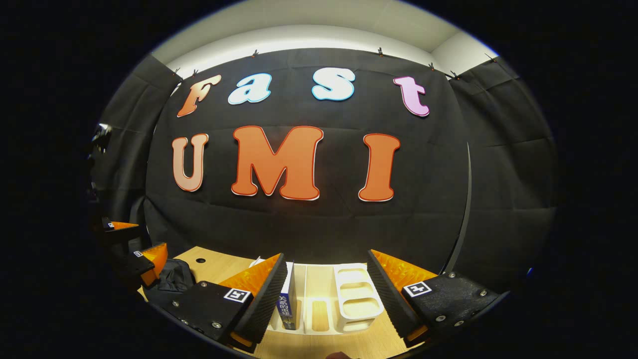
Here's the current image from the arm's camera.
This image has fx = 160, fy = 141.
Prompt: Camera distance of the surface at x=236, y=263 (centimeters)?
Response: 58.7

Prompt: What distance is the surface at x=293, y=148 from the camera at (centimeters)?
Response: 56.4

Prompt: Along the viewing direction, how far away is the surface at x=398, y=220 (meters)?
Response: 0.643

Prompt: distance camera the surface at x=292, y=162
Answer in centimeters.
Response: 57.1

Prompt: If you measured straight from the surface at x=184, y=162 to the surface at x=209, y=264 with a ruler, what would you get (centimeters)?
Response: 56.2

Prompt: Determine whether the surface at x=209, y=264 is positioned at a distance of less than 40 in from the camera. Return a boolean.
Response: true

